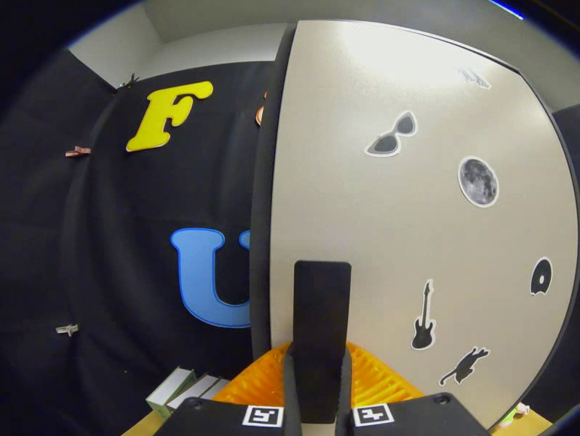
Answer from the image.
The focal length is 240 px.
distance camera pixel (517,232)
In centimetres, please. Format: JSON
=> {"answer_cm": 14.0}
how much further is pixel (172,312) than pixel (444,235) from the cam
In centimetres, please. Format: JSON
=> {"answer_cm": 42.1}
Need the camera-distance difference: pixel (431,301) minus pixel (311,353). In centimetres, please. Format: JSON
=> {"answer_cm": 2.7}
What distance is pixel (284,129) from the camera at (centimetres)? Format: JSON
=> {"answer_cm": 18.1}
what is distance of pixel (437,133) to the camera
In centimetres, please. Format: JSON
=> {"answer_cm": 16.3}
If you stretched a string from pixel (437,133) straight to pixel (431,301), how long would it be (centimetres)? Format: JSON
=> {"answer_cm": 15.8}
